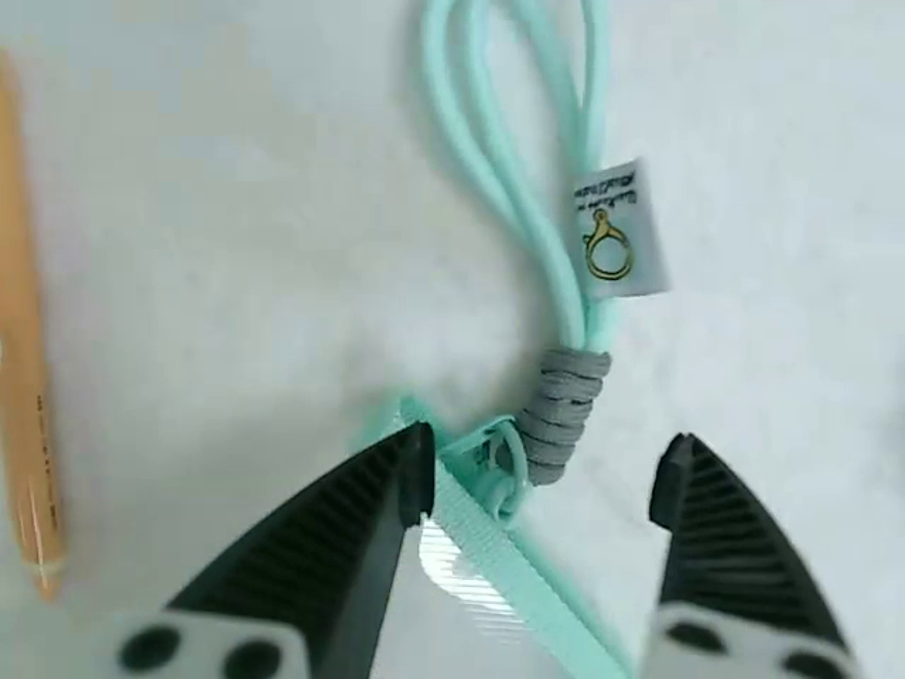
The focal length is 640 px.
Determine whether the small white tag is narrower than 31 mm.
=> Yes
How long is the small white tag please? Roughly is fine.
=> 30 mm
